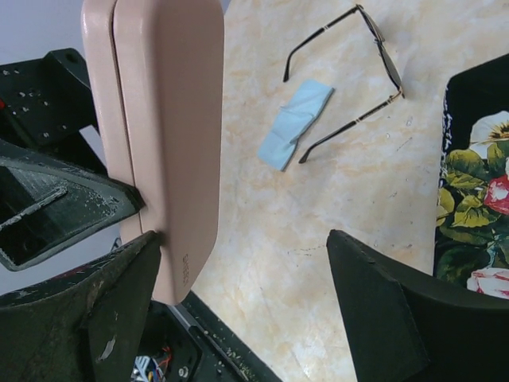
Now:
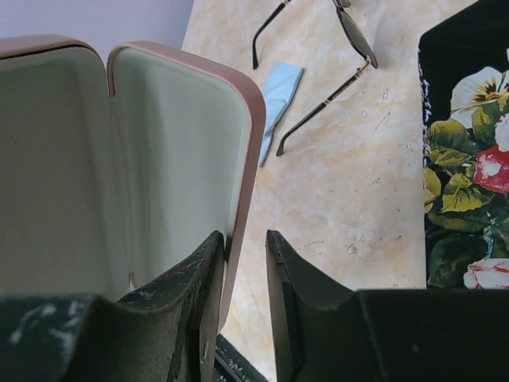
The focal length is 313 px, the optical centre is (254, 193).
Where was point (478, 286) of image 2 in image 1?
[479, 289]
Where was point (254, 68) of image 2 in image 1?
[284, 81]
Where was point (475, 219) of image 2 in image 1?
[482, 234]
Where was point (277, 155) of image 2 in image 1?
[300, 162]
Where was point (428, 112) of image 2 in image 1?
[448, 141]
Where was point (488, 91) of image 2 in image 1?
[503, 131]
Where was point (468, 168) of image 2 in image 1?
[480, 191]
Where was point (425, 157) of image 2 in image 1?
[441, 179]
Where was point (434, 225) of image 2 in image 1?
[444, 237]
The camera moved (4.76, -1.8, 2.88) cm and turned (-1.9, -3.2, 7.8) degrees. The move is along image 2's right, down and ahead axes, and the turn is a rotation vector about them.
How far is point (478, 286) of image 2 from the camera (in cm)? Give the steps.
Match in image 1: (479, 289)
Lens distortion: small
Without the rotation = (479, 289) rotated by (1.9, 3.2, -7.8) degrees = (515, 248)
Shift in y = 248 − 286 = -38 px
Pixels from centre = 248 − 193 = 55 px
Depth = (focal length × move down − pixels from centre × move ahead) / shift = (313 × (-1.8) − 55 × 2.88) / (-38) = (-563.4 − 158.4) / (-38) = -721.8 / (-38) = 19.0 cm
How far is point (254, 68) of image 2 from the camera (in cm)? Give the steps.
Match in image 1: (284, 81)
Lens distortion: small
Without the rotation = (284, 81) rotated by (1.9, 3.2, -7.8) degrees = (286, 64)
Shift in x = 286 − 254 = 32 px
Pixels from centre = 286 − 254 = 32 px
Depth = (focal length × move right − pixels from centre × move ahead) / shift = (313 × 4.76 − 32 × 2.88) / 32 = (1489.88 − 92.16) / 32 = 1397.72 / 32 = 43.7 cm
